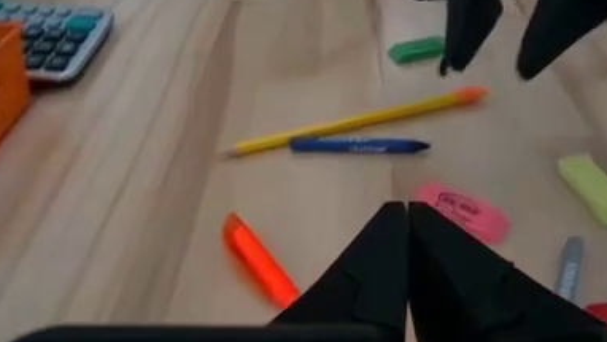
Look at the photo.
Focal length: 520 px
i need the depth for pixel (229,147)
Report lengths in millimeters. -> 341
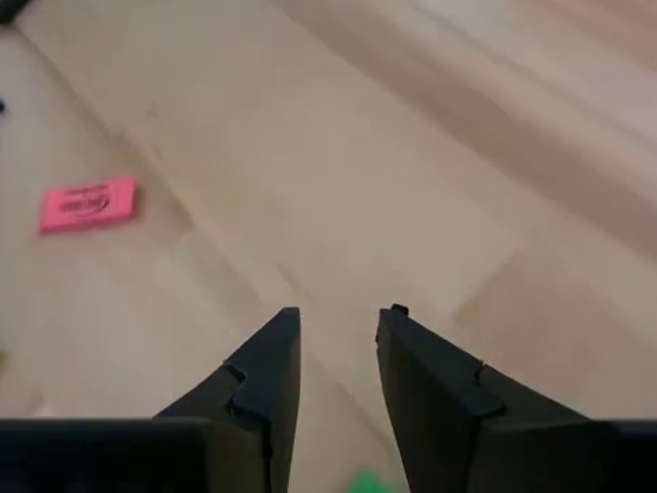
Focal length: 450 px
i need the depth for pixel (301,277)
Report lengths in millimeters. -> 182
